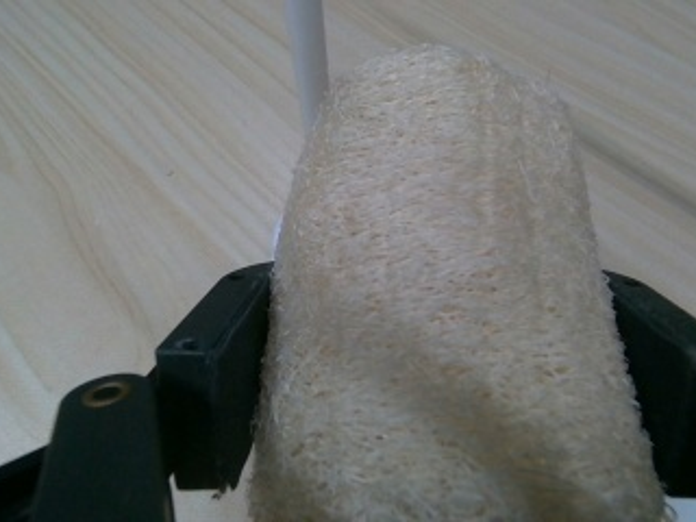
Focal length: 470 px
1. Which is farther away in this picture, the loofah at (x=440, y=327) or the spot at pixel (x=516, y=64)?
spot at pixel (x=516, y=64)
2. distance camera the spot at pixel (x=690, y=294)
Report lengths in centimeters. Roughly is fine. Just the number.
14
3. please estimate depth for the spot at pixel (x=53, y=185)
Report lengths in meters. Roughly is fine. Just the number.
0.17
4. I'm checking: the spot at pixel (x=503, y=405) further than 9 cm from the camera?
No
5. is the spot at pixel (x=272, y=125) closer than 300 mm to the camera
Yes
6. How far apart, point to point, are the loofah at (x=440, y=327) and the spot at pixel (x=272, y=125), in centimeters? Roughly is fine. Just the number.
14
